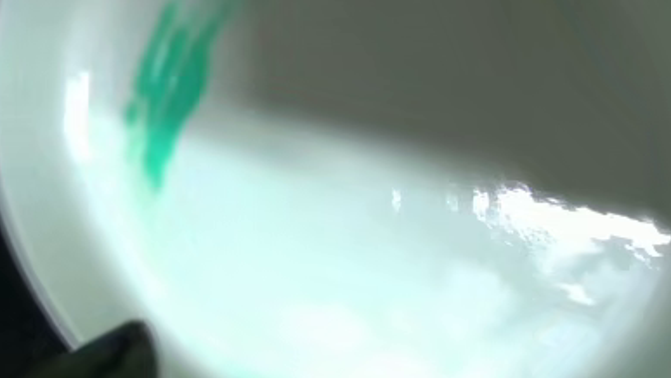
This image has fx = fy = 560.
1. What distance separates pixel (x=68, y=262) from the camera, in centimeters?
I'd say 20.6 cm.
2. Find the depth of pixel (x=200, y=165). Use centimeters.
18.6 cm or so.
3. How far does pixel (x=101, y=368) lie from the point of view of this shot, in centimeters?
Its depth is about 8.1 cm.
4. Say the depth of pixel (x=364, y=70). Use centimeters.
I'd say 16.2 cm.
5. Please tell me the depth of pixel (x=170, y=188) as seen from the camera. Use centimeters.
Its depth is about 19.1 cm.
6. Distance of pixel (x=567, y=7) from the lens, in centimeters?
Roughly 14.2 cm.
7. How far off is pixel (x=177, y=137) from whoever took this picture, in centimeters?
The depth is 18.6 cm.
